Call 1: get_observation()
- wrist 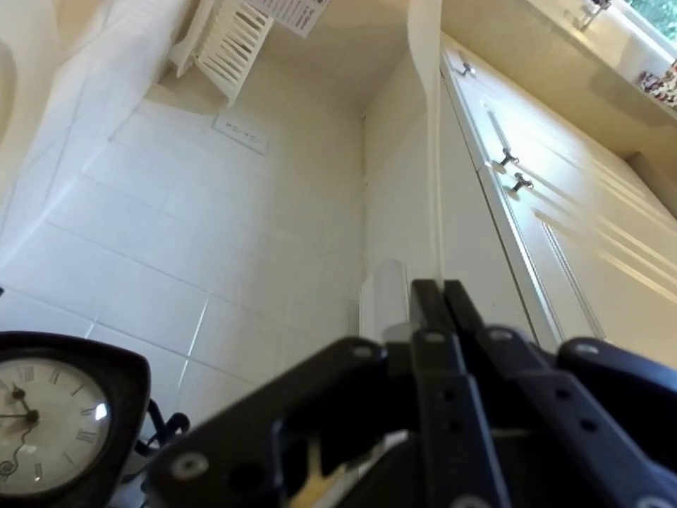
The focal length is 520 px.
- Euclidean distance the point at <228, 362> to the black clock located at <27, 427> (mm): 241
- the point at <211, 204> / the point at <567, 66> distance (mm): 999
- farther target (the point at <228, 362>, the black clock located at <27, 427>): point at <228, 362>
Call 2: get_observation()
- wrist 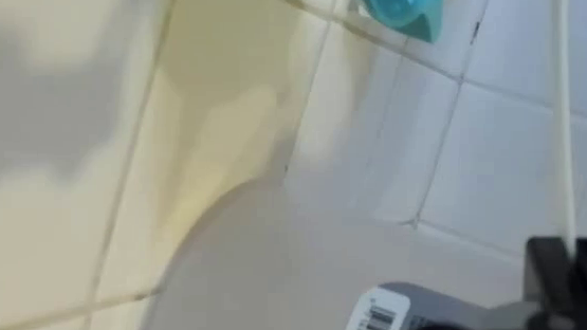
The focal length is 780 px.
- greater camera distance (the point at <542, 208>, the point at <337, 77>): point at <542, 208>
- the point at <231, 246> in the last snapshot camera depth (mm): 290
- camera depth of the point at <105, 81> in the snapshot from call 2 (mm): 227
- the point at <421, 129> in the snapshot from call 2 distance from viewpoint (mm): 525
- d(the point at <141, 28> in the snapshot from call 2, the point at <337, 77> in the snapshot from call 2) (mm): 150
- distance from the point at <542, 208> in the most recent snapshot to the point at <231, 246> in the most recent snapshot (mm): 351
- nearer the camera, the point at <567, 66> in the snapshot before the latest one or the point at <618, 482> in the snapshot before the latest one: point at <618, 482> in the snapshot before the latest one
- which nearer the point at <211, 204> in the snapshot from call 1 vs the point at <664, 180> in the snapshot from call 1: point at <211, 204> in the snapshot from call 1
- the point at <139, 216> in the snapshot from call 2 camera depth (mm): 262
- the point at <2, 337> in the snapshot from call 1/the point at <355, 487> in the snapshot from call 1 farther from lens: point at <2, 337> in the snapshot from call 1
